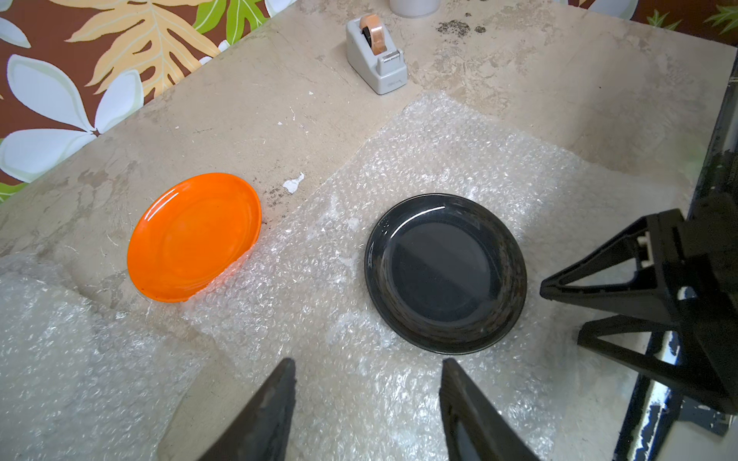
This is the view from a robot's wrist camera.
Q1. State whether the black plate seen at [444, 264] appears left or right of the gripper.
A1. right

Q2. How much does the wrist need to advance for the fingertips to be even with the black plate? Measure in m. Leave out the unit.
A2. 0.160

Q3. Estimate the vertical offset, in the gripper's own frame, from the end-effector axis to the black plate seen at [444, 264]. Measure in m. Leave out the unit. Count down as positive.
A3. 0.065

